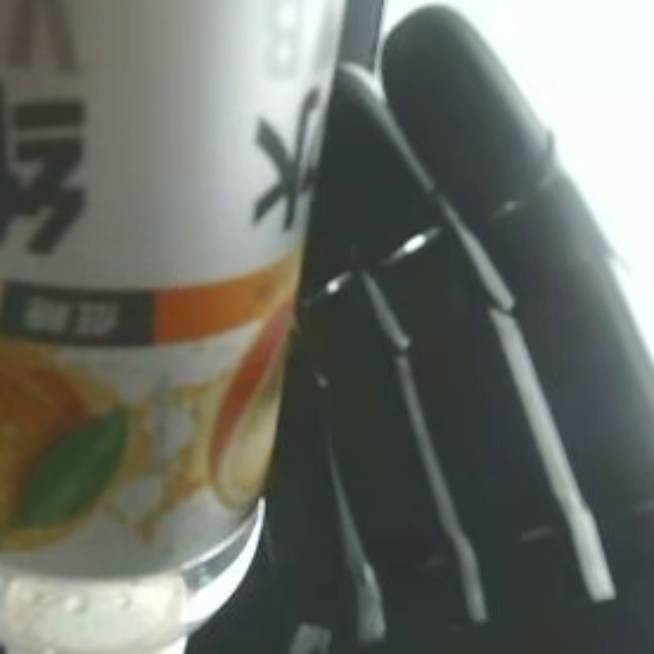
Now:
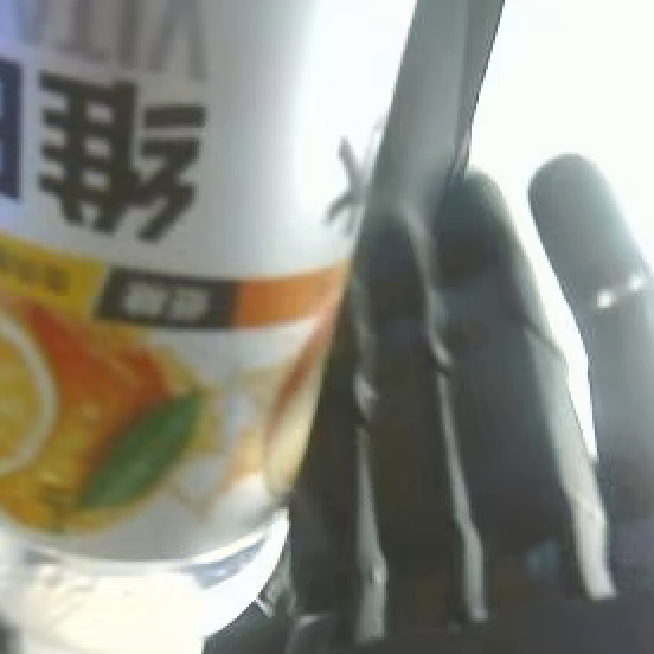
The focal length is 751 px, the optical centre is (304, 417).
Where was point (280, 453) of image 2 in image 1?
moved
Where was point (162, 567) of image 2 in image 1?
moved
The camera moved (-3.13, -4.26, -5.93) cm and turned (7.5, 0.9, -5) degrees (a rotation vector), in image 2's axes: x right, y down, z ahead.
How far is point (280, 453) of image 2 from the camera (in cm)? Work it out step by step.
Same point in image 1: it moved, so can't triangulate
Depth by eye ≈ 11.4 cm
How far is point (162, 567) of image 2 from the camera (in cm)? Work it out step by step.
Same point in image 1: it moved, so can't triangulate
Depth by eye ≈ 11.9 cm
